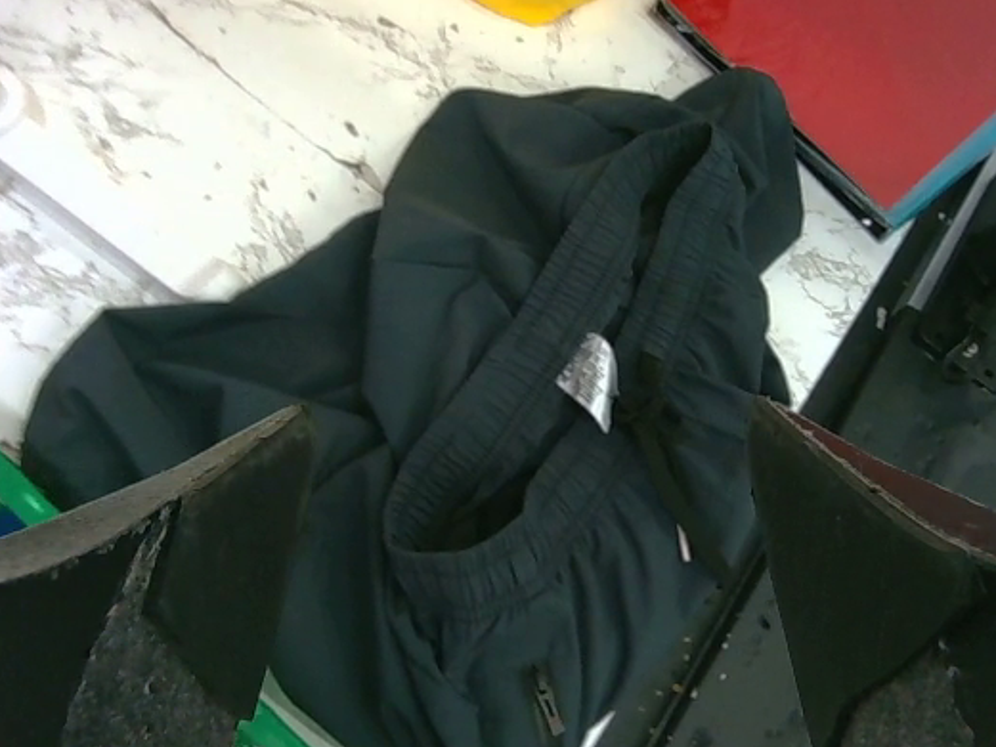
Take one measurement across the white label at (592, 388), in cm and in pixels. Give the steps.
Actual span ≈ 3.0 cm
Endpoints: (577, 403), (616, 366)
Span in the image = √((616 − 577)² + (403 − 366)²) = 54 px
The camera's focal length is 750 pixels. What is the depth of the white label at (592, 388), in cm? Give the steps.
Depth = focal length × actual span / span in the image = 750 × 3.0 / 54 = 41.7 cm
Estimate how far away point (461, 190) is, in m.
0.449
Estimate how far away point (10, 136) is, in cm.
41.0
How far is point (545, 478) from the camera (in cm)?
38.1
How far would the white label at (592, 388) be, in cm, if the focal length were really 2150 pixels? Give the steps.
Depth = focal length × actual span / span in the image = 2150 × 3.0 / 54 = 119.4 cm
